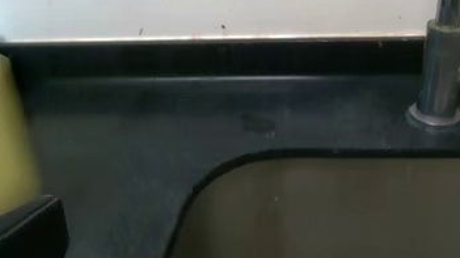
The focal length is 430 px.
Question: Along the approach axis only, how far from the fingertips to the faucet? [centimetres]
Answer: 28.7 centimeters

Question: Horizontally speaking, is the faucet right of the tool tip?
Answer: yes

